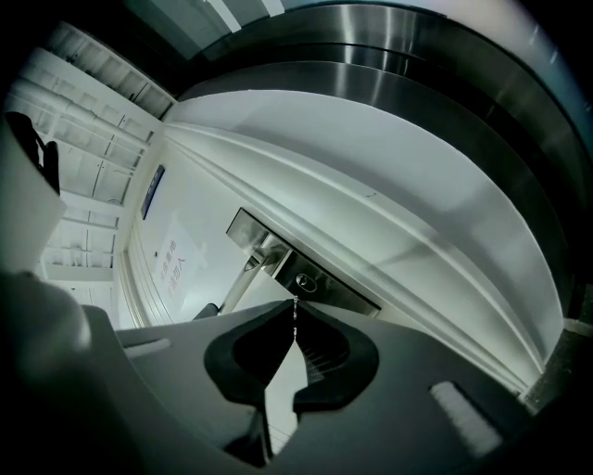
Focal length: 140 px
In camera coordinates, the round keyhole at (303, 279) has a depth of 22.5 cm.
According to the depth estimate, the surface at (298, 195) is 21.6 cm from the camera.
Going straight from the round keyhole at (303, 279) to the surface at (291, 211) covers 11.3 cm.
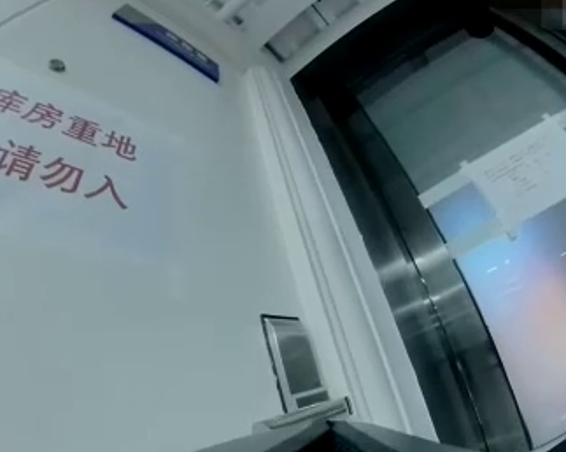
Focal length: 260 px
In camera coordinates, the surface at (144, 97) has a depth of 40.6 cm.
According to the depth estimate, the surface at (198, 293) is 27.0 cm from the camera.
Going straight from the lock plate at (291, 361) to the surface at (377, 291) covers 36.5 cm.
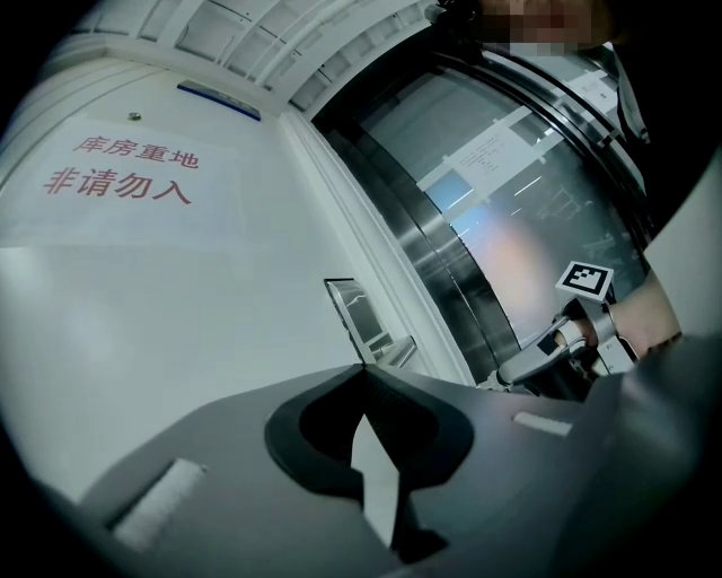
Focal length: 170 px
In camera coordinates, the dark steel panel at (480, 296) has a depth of 56.4 cm.
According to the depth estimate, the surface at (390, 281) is 31.5 cm from the camera.
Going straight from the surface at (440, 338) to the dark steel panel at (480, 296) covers 37.9 cm.
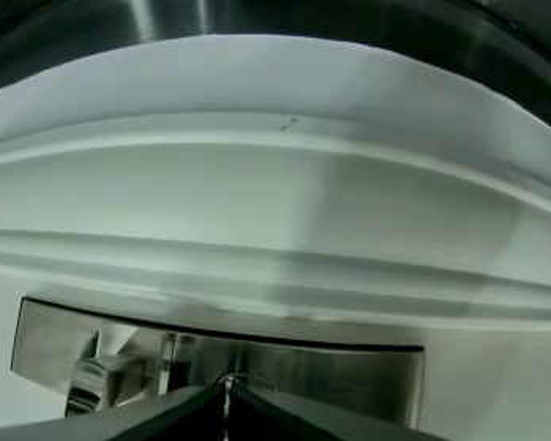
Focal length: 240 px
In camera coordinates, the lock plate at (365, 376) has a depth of 13.1 cm.
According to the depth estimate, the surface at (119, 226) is 13.3 cm from the camera.
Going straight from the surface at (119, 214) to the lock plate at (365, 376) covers 19.2 cm.
